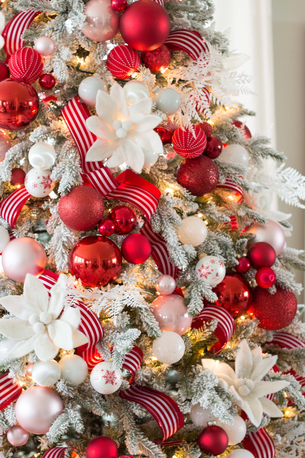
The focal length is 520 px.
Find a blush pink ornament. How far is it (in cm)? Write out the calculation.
Position in the image: (38, 409)
Endpoints: (23, 428), (52, 390)
Size in pixels = sqrt((52 - 23)**2 + (428 - 390)**2) = 48 px
Real size ~ 9.1 cm
Depth = focal length * real size / size in pixels = 520 * 9.1 / 48 = 98.6 cm
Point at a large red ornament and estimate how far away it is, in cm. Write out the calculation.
Position in the image: (95, 260)
Endpoints: (70, 253), (120, 267)
Size in pixels = sqrt((120 - 70)**2 + (267 - 253)**2) = 52 px
Real size ~ 10.1 cm
Depth = focal length * real size / size in pixels = 520 * 10.1 / 52 = 101.0 cm
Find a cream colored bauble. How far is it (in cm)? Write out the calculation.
Position in the image: (168, 347)
Endpoints: (160, 362), (177, 334)
Size in pixels = sqrt((177 - 160)**2 + (362 - 334)**2) = 33 px
Real size ~ 6.5 cm
Depth = focal length * real size / size in pixels = 520 * 6.5 / 33 = 102.4 cm
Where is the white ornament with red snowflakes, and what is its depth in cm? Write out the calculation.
Position in the image: (105, 378)
Endpoints: (95, 366), (116, 390)
Size in pixels = sqrt((116 - 95)**2 + (390 - 366)**2) = 32 px
Real size ~ 6.0 cm
Depth = focal length * real size / size in pixels = 520 * 6.0 / 32 = 97.5 cm
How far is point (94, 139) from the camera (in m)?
1.054
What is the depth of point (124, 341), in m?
0.956
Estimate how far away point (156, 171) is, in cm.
114.7
